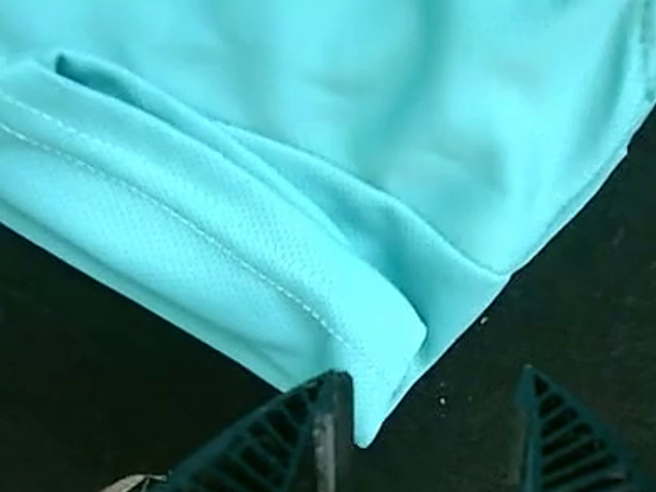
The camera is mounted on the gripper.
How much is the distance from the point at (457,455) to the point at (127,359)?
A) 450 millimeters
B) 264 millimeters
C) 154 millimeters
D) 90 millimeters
D) 90 millimeters
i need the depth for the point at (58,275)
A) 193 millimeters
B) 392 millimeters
A) 193 millimeters
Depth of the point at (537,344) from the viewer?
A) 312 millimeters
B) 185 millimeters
B) 185 millimeters
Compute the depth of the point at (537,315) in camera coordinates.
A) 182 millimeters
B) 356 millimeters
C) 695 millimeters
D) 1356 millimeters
A) 182 millimeters
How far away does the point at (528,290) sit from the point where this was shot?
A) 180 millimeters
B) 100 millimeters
A) 180 millimeters
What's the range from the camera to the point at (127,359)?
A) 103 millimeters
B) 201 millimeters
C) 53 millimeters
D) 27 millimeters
B) 201 millimeters
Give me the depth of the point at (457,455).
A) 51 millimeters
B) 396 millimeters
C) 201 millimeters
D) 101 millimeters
C) 201 millimeters
